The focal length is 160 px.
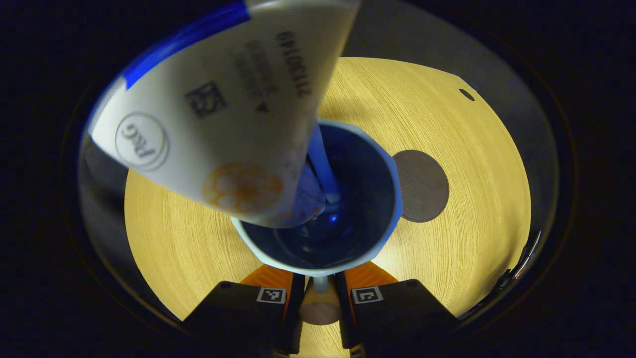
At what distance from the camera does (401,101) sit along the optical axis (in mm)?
247

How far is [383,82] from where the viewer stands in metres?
0.253

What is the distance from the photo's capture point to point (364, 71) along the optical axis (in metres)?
0.258
